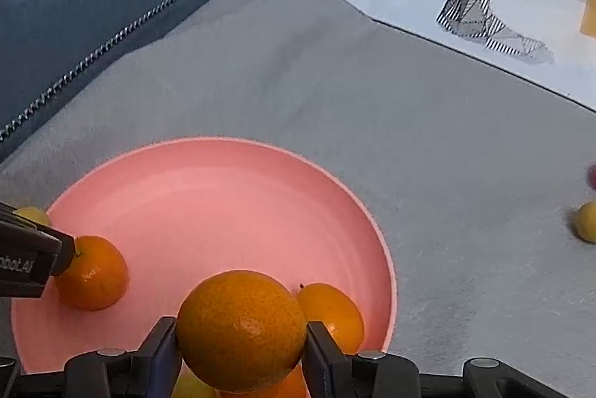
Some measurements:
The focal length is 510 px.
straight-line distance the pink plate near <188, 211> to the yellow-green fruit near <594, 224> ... 27 cm
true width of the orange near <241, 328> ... 3 cm
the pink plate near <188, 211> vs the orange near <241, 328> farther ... The pink plate
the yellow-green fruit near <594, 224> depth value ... 28 cm
